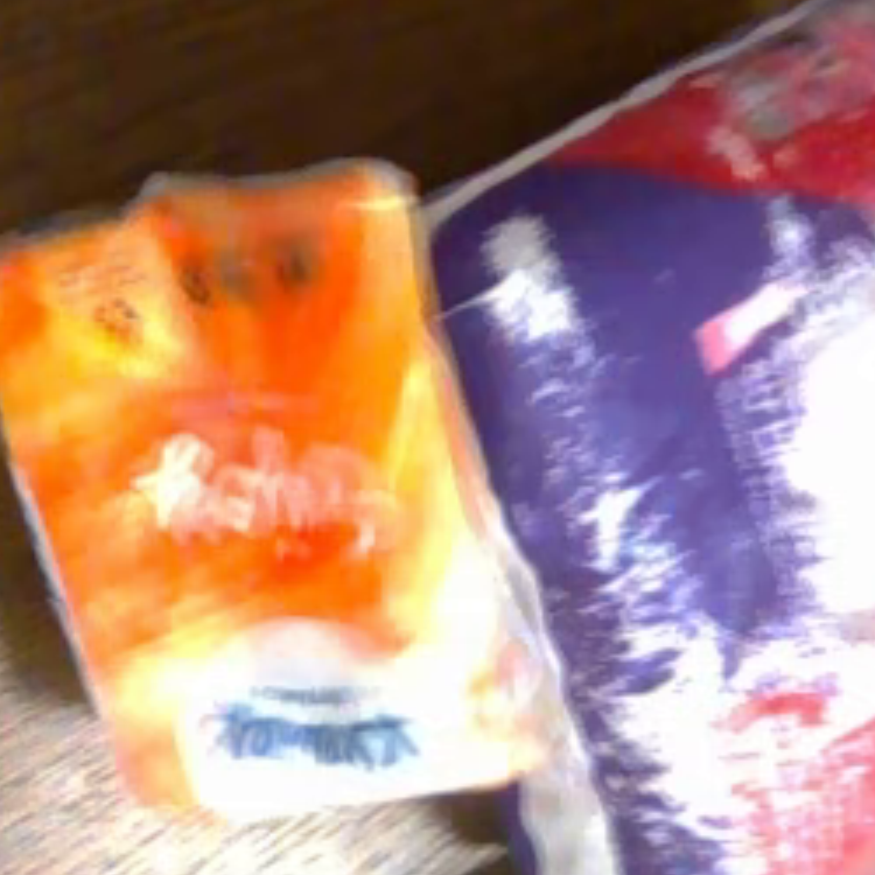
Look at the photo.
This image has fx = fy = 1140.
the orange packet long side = 8 centimeters.
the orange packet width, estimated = 5 centimeters.
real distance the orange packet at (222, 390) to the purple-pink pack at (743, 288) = 7 centimeters.
